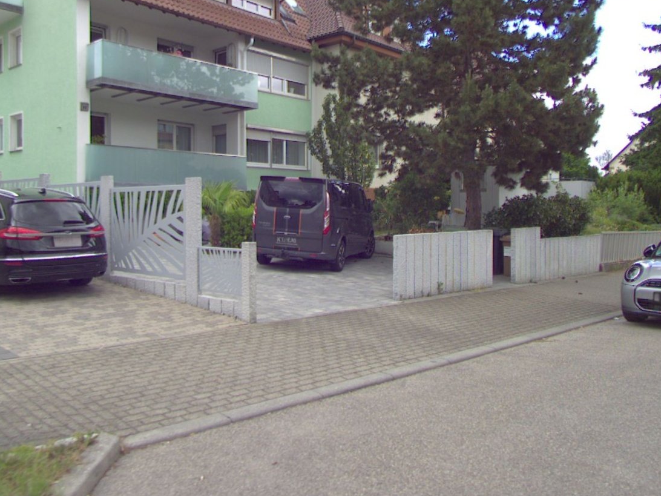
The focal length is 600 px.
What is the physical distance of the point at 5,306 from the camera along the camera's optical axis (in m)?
7.50

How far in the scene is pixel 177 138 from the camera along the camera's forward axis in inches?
824

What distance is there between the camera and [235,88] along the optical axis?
19.3 m

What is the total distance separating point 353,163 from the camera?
2299cm

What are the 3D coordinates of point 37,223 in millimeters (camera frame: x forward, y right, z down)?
(7814, -4019, -310)

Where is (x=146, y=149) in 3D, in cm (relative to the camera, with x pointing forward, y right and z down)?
(1733, -552, -281)

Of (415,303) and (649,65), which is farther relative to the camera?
(649,65)

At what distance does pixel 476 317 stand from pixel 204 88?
12.4 metres

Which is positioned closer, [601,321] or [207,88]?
[601,321]

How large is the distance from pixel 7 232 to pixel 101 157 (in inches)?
356

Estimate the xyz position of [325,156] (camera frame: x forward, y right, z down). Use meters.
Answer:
(21.86, -0.23, -3.20)

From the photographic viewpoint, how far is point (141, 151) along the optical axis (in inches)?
678

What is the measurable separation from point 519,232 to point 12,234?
10.3m

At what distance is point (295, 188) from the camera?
15187 mm

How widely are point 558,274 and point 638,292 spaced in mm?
5688

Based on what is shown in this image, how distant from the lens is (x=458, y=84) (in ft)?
49.3

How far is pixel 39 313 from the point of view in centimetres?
730

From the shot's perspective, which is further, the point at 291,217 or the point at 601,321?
the point at 291,217

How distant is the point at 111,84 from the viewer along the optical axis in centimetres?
1601

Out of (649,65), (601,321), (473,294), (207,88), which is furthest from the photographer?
(649,65)

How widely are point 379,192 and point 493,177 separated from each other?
5.72 meters

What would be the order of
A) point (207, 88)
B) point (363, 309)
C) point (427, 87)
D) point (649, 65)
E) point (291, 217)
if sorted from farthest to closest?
point (649, 65)
point (207, 88)
point (427, 87)
point (291, 217)
point (363, 309)

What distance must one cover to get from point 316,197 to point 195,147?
10076 millimetres
